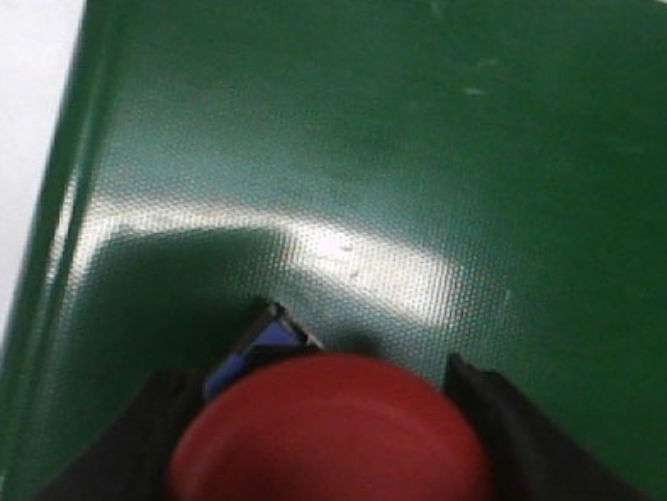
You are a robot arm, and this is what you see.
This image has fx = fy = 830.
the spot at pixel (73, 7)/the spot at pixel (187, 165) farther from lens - The spot at pixel (73, 7).
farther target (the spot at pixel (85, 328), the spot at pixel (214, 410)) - The spot at pixel (85, 328).
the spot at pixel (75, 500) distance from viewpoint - 8 cm.
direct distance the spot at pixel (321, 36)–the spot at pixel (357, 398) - 9 cm.
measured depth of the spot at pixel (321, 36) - 17 cm.
